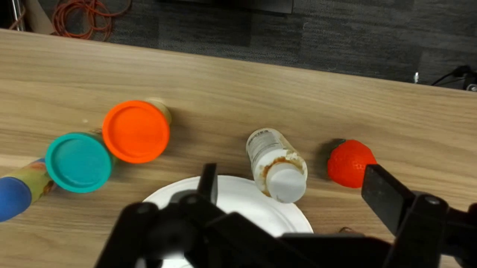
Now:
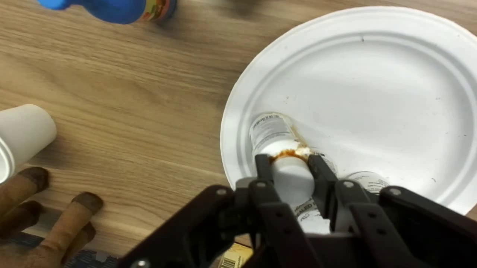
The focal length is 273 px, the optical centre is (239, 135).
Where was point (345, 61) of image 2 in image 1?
hidden
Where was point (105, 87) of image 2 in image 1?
[6, 240]
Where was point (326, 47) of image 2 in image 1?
hidden
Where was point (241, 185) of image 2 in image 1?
on the gripper
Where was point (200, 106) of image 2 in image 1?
[95, 245]
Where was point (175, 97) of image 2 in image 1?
[72, 241]
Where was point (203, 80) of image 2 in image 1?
[94, 225]
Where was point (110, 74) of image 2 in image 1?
[10, 230]
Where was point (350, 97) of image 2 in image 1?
hidden
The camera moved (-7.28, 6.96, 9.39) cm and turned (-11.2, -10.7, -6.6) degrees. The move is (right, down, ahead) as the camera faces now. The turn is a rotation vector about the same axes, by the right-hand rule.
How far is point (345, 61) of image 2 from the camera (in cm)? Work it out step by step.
Match in image 1: hidden, so can't triangulate
Depth: about 20.8 cm
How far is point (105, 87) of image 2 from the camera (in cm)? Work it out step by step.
Match in image 1: (6, 240)
Lens distortion: small
Corrected for the turn = (6, 240) rotated by (11.2, 10.7, 6.6) degrees = (84, 153)
Disparity in y = 153 - 87 = 66 px
Pixels from centre = 153 - 135 = 18 px
Depth = (focal length * move down - pixels from centre * move ahead) / disparity = (273 * 6.96 - 18 * 9.39) / 66 = (1900.08 - 169.02) / 66 = 1731.06 / 66 = 26.2 cm
